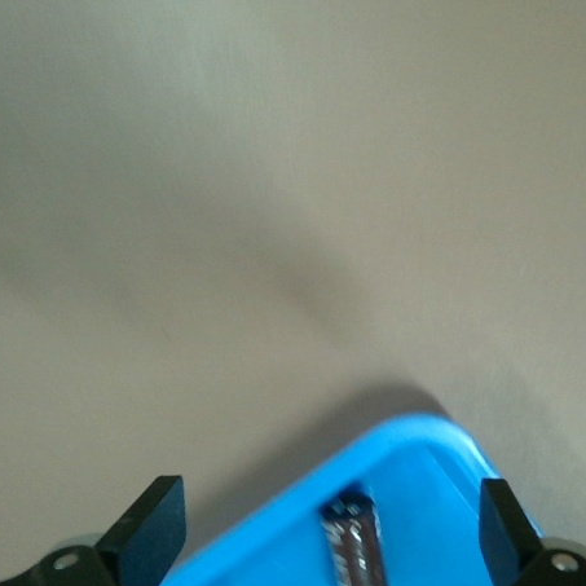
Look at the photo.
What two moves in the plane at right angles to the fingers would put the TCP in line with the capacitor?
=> 0.007m to the right, 0.073m down
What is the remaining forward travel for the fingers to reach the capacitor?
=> 0.092m
